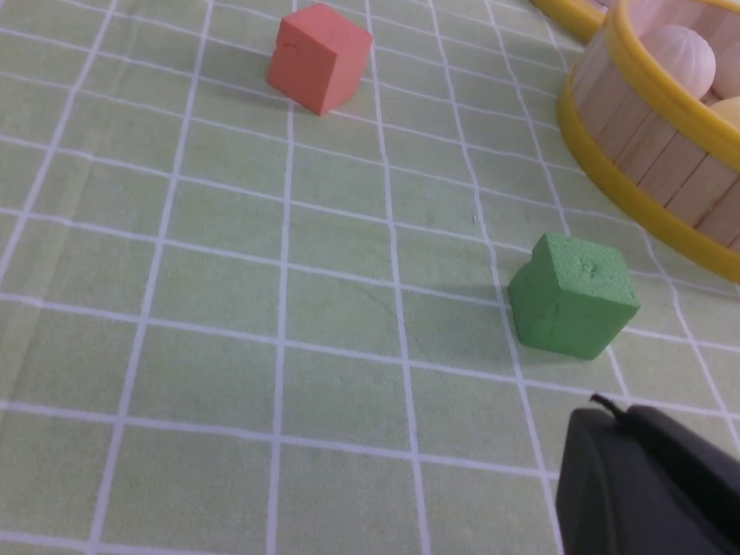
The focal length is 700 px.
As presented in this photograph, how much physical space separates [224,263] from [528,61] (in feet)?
0.974

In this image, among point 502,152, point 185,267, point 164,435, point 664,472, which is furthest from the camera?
point 502,152

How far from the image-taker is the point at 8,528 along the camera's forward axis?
0.592 feet

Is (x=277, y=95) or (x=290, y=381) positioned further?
(x=277, y=95)

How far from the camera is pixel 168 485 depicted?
20.3 cm

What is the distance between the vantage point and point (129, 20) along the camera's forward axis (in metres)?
0.358

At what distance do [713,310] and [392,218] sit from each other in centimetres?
16.4

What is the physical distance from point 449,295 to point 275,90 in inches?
5.69

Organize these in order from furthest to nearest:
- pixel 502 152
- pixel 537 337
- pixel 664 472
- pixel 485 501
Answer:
pixel 502 152, pixel 537 337, pixel 485 501, pixel 664 472

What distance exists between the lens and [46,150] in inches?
10.93

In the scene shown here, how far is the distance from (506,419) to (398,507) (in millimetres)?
60

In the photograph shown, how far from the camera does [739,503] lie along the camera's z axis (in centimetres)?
9.0

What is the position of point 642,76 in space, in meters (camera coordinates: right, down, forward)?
(0.138, -0.102, 0.366)

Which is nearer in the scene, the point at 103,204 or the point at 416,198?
the point at 103,204

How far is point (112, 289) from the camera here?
0.243 metres

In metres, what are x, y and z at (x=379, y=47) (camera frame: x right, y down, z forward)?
(0.005, -0.137, 0.424)

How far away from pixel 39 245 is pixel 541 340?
19.5 centimetres

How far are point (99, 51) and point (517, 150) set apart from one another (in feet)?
0.727

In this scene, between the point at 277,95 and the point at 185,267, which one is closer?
the point at 185,267

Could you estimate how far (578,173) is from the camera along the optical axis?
398mm

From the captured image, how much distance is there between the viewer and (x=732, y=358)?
0.329 meters

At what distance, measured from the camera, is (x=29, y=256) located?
0.789ft

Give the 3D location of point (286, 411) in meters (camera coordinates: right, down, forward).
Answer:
(-0.028, 0.045, 0.233)
